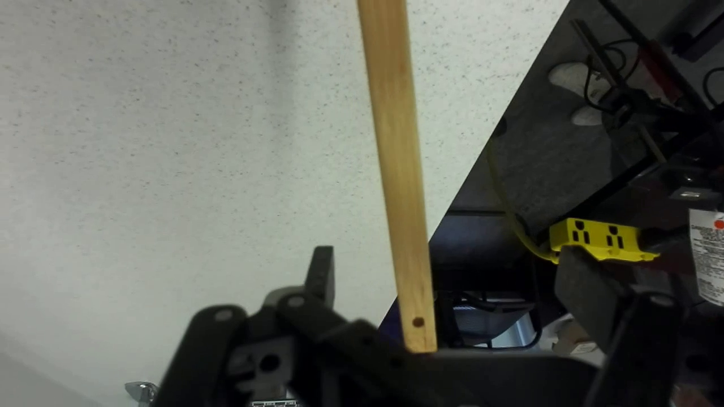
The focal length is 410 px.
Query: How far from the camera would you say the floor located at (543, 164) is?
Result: 1579 mm
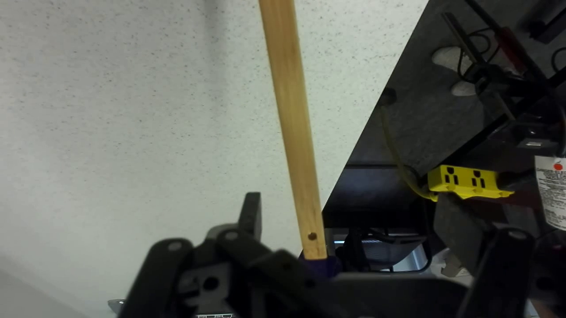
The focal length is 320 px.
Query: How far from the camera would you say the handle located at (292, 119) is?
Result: 140 mm
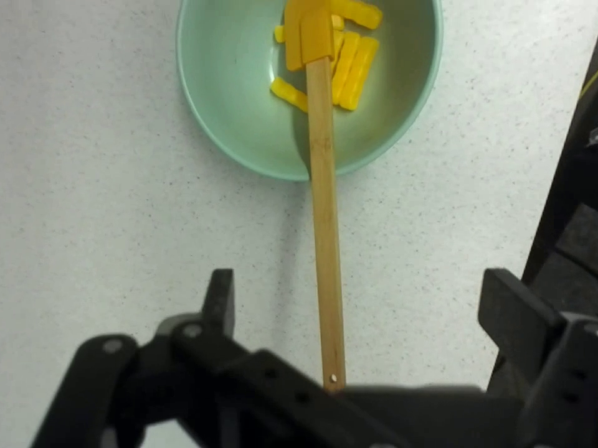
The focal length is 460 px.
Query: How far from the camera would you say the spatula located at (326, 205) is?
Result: 302 mm
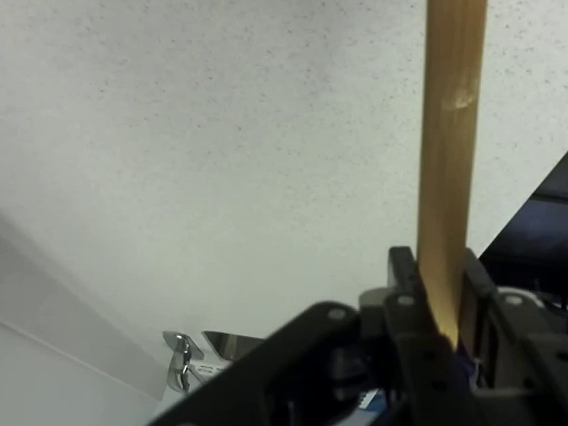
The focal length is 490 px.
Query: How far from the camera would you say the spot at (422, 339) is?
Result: 101 mm
